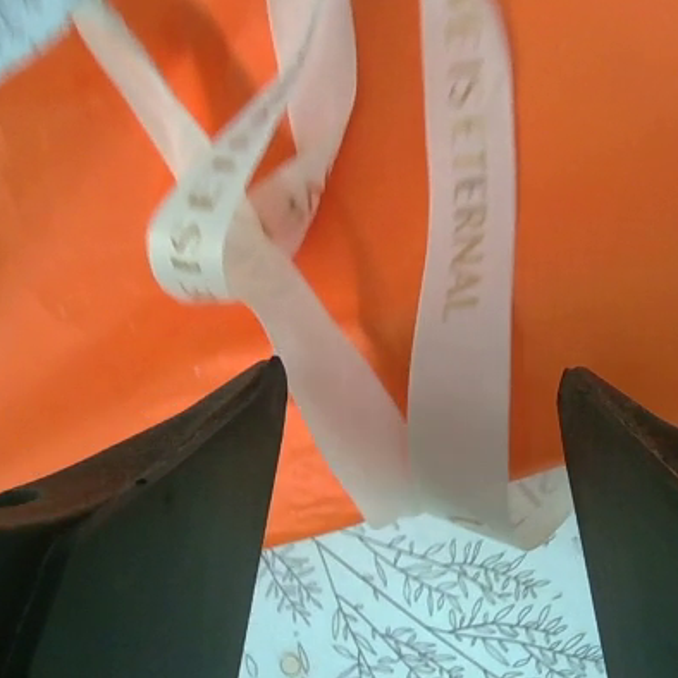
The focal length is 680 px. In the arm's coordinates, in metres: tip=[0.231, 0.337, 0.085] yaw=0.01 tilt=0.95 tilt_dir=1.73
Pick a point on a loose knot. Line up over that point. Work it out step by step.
Loose knot: at (203, 236)
Going straight down, the gripper lands at: (444, 373)
Offset right in the picture: about -0.050 m
Offset up in the picture: about 0.032 m
Picture right, in the arm's axes = (cos(yaw), sin(yaw)) = (cos(0.01), sin(0.01)) = (1.000, 0.010)
Picture up, in the arm's axes = (-sin(yaw), cos(yaw)) = (-0.010, 1.000)
Move = offset right * picture right + offset up * picture up = -0.050 * (1.000, 0.010) + 0.032 * (-0.010, 1.000) = (-0.050, 0.032) m
Goal = tip + move = (0.231, 0.337) + (-0.050, 0.032) = (0.181, 0.369) m
Distance to move = sqrt((-0.050)^2 + 0.032^2) = 0.059 m
Lined up before the move (within 0.02 m)? 0.059 >= 0.02, so no
